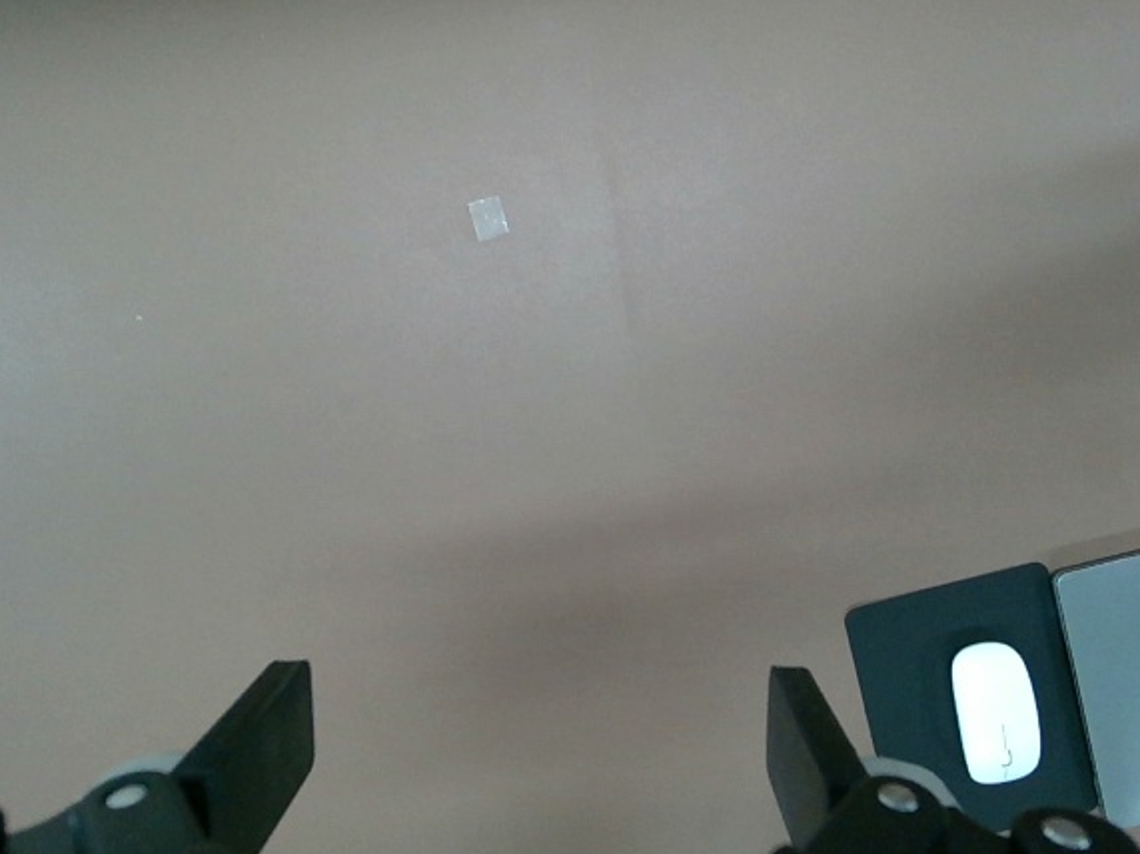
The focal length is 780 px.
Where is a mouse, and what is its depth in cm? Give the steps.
Location: (999, 729)
Endpoints: (985, 641), (1008, 781)
Span in the image = sqrt((1008 - 985)**2 + (781 - 641)**2) = 142 px
Real span ~ 11.4 cm
Distance = focal length * real span / span in the image = 780 * 11.4 / 142 = 62.6 cm
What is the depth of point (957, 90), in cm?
57.5
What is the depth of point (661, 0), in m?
0.571
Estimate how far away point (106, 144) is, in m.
0.581
